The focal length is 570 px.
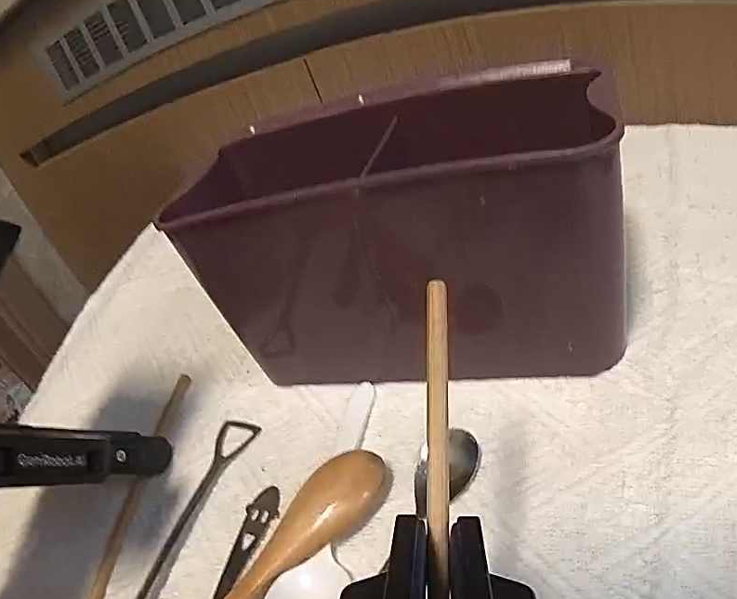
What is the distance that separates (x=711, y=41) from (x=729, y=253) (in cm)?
17.2

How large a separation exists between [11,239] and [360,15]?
1.013 ft

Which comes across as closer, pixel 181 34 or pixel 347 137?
pixel 347 137

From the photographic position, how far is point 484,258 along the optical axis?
19.7cm

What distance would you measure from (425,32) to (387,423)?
0.292m

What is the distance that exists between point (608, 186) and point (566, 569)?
0.127 m

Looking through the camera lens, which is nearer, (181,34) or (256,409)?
(256,409)

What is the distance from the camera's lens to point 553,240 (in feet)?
0.602

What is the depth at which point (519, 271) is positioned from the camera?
0.197m

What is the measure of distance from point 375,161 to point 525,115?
6.6cm

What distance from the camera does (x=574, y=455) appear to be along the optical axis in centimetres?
19.8

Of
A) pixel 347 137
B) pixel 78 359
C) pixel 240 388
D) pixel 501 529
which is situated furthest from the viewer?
pixel 78 359

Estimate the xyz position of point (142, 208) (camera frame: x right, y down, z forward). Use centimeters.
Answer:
(-26.1, -11.1, 62.2)

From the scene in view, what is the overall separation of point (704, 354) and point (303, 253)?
0.168 m

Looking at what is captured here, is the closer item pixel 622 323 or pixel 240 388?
pixel 622 323

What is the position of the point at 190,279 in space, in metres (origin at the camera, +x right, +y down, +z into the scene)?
(-0.132, -0.018, 0.411)

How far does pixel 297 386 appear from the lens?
283mm

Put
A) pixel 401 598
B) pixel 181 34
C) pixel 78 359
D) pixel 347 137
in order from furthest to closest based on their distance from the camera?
1. pixel 181 34
2. pixel 78 359
3. pixel 347 137
4. pixel 401 598

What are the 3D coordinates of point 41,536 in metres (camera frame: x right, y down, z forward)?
(-0.195, 0.127, 0.272)

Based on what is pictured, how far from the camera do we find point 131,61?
48.4 centimetres

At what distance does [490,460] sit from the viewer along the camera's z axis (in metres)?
0.211

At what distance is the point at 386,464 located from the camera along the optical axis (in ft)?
0.743

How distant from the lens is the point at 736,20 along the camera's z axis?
0.943 feet
